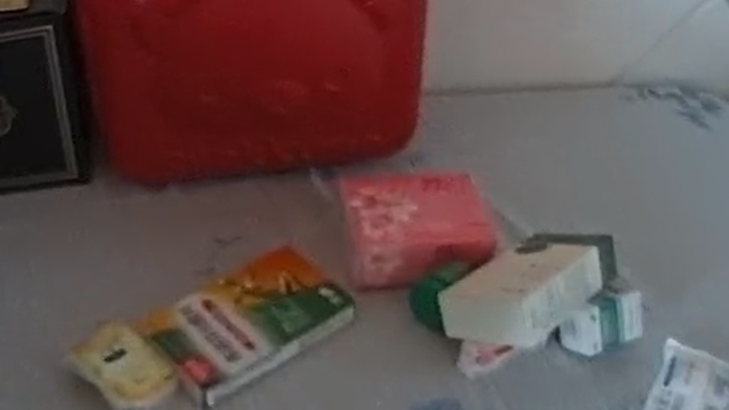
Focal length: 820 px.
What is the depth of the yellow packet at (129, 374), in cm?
61.3
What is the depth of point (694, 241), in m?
0.714
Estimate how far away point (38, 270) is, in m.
0.683
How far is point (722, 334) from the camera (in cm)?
62.4
